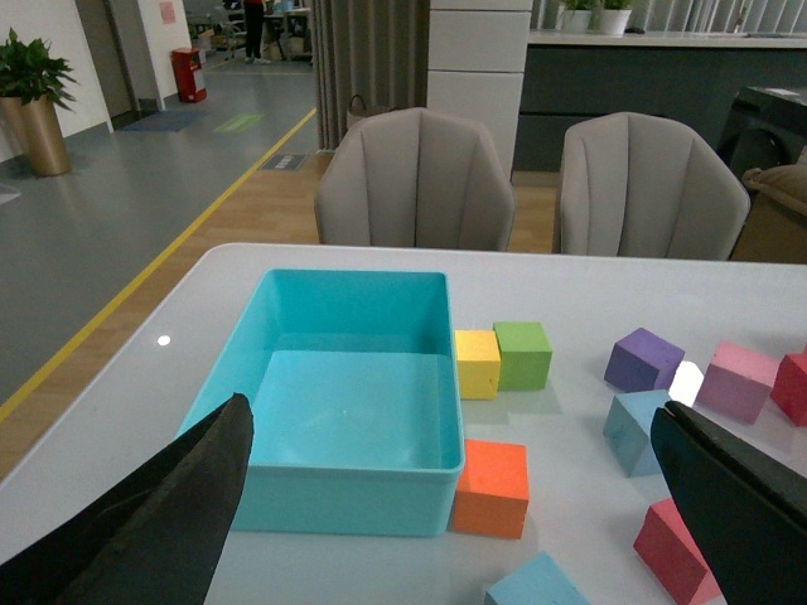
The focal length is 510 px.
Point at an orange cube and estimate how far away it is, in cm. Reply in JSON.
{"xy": [492, 498], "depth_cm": 41.4}
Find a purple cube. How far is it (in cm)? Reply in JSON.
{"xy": [643, 364], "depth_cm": 56.6}
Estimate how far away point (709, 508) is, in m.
0.09
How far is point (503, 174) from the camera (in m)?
1.05
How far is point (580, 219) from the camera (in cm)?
107.5
